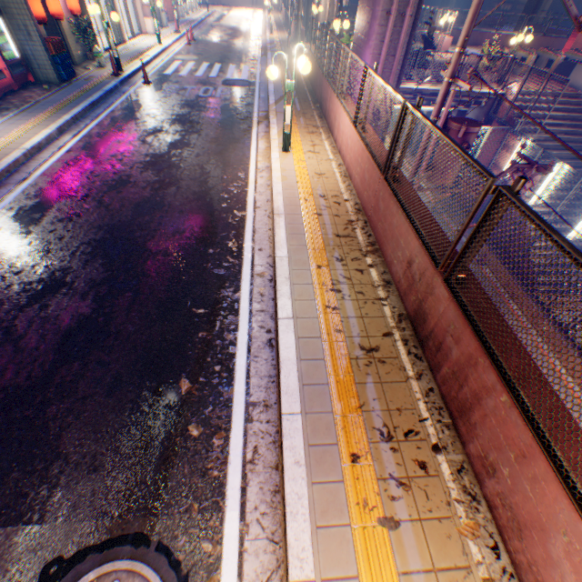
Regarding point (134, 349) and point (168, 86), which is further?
point (168, 86)

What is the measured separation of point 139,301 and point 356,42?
1372 centimetres

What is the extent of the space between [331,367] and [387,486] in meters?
1.37

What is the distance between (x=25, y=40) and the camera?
10.5 metres

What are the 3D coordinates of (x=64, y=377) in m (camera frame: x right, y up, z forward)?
(-2.88, -1.10, 3.70)

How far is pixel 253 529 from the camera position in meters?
2.79

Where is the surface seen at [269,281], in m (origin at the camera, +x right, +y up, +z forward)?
(-0.37, 0.17, 5.06)

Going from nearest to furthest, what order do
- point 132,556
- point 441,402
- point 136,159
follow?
point 132,556, point 441,402, point 136,159

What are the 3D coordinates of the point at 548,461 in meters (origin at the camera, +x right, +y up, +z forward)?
(1.90, -1.26, 2.14)

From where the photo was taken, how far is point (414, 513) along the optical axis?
2.79 m

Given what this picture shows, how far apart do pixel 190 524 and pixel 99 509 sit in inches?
35.6

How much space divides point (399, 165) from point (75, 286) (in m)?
5.55

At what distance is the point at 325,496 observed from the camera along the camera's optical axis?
2.84 meters

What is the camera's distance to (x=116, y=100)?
11156 millimetres

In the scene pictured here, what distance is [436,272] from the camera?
12.1 ft

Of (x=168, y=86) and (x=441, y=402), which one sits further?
(x=168, y=86)

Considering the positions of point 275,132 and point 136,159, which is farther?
point 275,132

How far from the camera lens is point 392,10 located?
9.69 meters

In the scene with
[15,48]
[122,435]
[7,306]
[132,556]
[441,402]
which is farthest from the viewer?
[15,48]

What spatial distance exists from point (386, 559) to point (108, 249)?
596 centimetres

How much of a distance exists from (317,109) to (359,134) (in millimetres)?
5840

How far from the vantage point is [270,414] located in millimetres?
3531

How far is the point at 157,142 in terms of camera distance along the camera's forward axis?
877 cm
